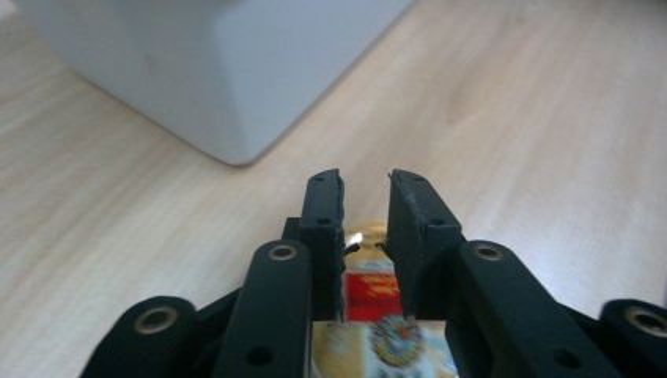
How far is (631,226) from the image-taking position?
17.4cm

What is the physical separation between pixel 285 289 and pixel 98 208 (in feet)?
0.494

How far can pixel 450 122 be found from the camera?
20.6 cm

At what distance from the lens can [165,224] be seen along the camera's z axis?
16.4cm

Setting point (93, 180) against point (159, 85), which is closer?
point (159, 85)

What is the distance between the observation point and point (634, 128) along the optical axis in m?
0.209

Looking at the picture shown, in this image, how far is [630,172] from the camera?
0.628 feet

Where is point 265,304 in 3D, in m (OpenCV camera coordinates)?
(-0.012, 0.020, 0.059)

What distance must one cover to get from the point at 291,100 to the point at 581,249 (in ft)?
0.530

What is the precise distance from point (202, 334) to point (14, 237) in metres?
0.157

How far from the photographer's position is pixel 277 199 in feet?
0.569

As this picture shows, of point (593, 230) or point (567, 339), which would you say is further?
point (593, 230)

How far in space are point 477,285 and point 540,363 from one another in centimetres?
1.8

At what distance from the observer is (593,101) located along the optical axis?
0.724 feet

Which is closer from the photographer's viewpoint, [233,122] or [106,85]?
[233,122]

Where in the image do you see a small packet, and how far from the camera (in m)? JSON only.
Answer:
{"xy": [376, 312], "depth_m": 0.120}

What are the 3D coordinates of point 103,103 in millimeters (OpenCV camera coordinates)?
(-139, -52, 204)

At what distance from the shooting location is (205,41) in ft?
0.370
